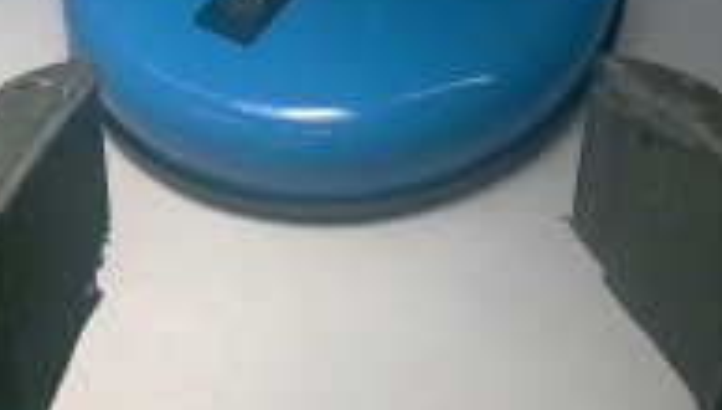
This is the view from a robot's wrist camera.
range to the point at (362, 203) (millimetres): 176
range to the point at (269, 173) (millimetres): 170
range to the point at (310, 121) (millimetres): 166
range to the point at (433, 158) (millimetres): 170
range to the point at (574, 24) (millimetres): 176
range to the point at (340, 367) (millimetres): 163
